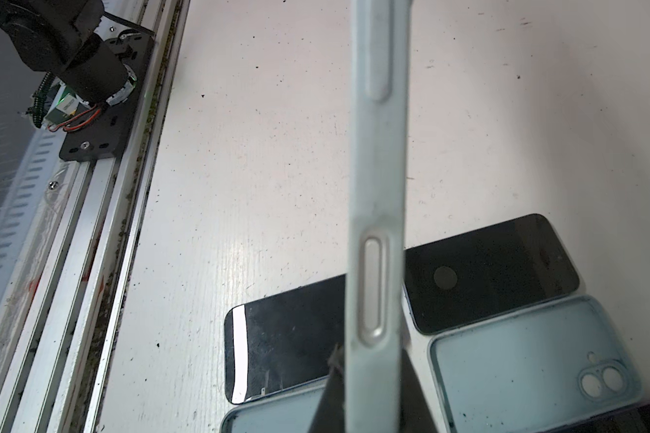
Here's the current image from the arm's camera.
### Would cropping away the left half of this picture keep the phone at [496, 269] in view?
A) yes
B) no
A

### Would the phone be right of centre in a horizontally flipped copy of this image?
A) yes
B) no
B

